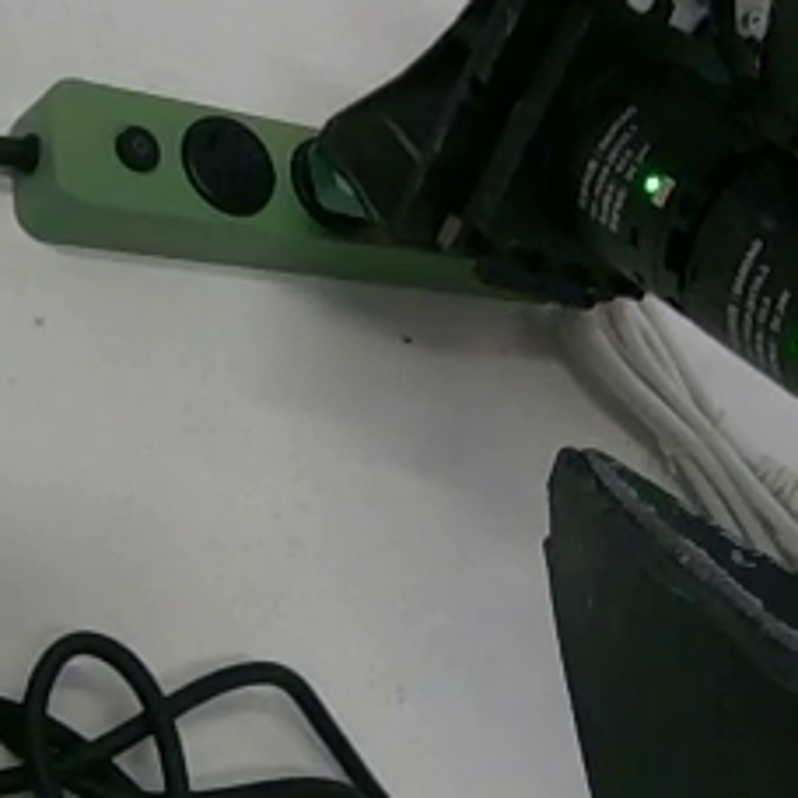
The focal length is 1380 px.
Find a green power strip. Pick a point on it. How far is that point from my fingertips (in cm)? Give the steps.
Where the fingertips would meet: at (192, 473), depth ~ 14.9 cm
Green power strip: at (138, 176), depth ~ 43.9 cm
Ahead = object depth - fingertip depth = 43.9 - 14.9 = 29.0 cm
Right of the fingertips ~ -2.9 cm
Down from the fingertips ~ -6.0 cm
Distance = sqrt(ahead**2 + right**2 + down**2) = sqrt(29.0**2 + (-2.9)**2 + (-6.0)**2) = 29.8 cm
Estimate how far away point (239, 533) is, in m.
0.445
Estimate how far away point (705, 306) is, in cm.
33.5
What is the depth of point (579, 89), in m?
0.369
